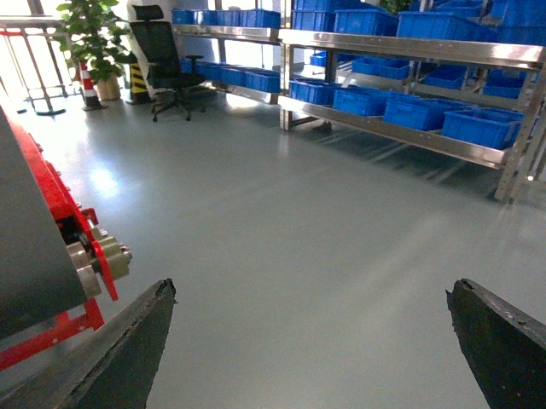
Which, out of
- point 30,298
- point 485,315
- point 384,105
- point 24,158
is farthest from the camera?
point 384,105

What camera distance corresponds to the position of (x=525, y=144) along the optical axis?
1984mm

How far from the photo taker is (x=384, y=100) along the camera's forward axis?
8.528 feet

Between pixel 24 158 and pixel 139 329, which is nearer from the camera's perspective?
pixel 139 329

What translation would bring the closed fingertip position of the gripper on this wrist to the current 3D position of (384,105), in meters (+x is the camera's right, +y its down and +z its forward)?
(0.794, -0.842, 2.522)

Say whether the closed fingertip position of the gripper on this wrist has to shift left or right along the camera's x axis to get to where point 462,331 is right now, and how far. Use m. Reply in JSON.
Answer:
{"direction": "right", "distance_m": 0.042}

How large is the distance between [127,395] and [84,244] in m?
0.535

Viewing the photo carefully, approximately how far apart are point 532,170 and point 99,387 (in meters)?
3.098

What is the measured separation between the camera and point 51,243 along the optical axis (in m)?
0.489

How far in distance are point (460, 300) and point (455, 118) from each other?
2333 millimetres

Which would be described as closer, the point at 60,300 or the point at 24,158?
the point at 60,300

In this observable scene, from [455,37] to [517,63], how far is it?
1.556 ft

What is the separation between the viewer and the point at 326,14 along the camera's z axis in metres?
2.554

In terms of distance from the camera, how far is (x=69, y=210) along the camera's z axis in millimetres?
575

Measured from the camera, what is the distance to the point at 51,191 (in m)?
0.619

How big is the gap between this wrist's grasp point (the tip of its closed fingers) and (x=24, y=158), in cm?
88.2

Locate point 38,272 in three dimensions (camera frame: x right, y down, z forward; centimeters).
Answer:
(-31.6, 7.9, 44.8)

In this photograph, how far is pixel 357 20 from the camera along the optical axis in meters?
2.377

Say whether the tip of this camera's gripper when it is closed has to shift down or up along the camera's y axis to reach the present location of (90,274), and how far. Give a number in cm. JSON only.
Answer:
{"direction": "down", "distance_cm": 6.5}

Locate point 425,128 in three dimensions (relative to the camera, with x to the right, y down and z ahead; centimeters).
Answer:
(99.2, -57.1, 232.9)

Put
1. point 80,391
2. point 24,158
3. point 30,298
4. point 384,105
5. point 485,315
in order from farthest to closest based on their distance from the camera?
1. point 384,105
2. point 24,158
3. point 30,298
4. point 485,315
5. point 80,391

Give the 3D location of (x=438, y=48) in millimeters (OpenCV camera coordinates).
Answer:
(931, -960, 2005)

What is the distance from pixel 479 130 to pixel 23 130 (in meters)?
2.190

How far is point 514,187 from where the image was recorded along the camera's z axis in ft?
6.989

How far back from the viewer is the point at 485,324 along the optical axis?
85mm
